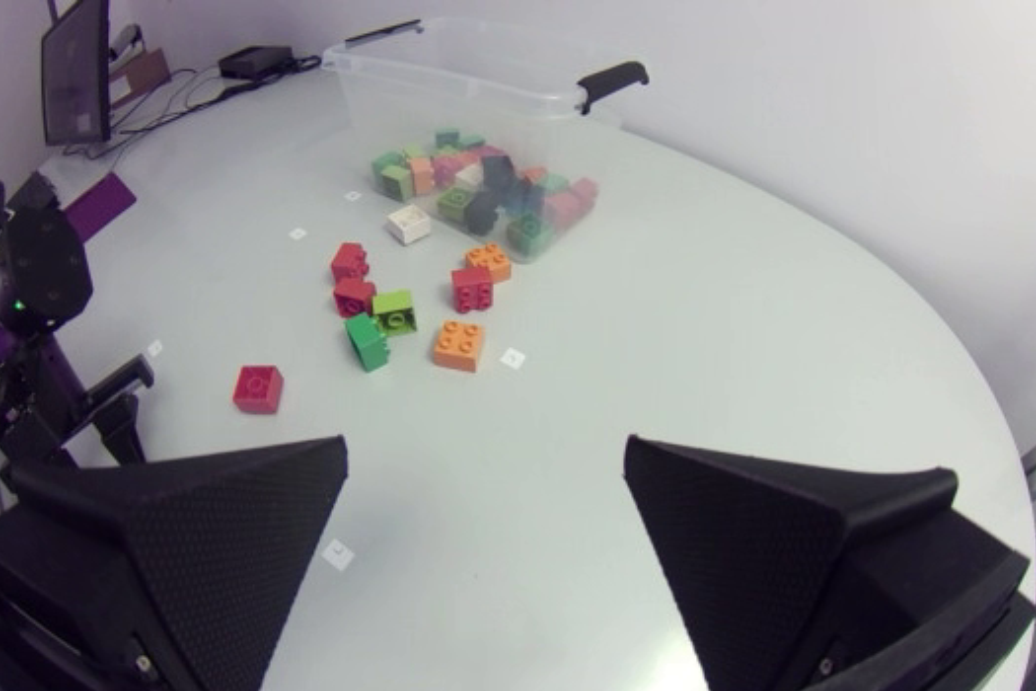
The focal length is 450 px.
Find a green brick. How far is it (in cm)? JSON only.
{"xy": [366, 336], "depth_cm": 32.3}
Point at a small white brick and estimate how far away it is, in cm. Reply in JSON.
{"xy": [405, 220], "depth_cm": 43.0}
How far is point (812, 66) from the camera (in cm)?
39.0
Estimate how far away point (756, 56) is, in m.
0.43
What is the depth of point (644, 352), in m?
0.35
